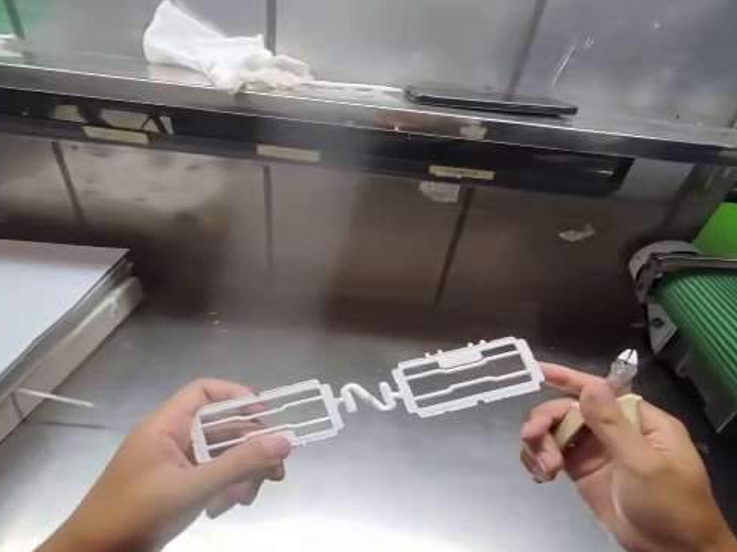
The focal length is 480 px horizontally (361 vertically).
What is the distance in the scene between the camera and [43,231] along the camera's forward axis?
0.718m

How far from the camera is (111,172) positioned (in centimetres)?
64.4

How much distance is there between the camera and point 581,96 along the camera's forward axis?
54.1 cm

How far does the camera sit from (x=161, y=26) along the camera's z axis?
19.88 inches

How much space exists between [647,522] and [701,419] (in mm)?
434

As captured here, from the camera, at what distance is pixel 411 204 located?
0.642m

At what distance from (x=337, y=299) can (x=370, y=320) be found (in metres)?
0.071

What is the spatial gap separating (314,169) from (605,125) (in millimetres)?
345

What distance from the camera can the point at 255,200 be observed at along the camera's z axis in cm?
66.3

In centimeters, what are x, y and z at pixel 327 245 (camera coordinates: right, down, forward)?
(-5.8, -5.6, 70.1)

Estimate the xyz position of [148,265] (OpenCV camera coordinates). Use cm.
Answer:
(-33.2, -2.0, 74.9)

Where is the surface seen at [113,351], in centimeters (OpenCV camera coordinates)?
(-33.0, 13.1, 63.2)

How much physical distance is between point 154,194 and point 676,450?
0.662 meters

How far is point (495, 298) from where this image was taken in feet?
2.377

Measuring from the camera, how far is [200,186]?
0.654 m

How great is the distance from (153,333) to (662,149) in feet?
2.229

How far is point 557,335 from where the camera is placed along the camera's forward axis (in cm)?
73.6
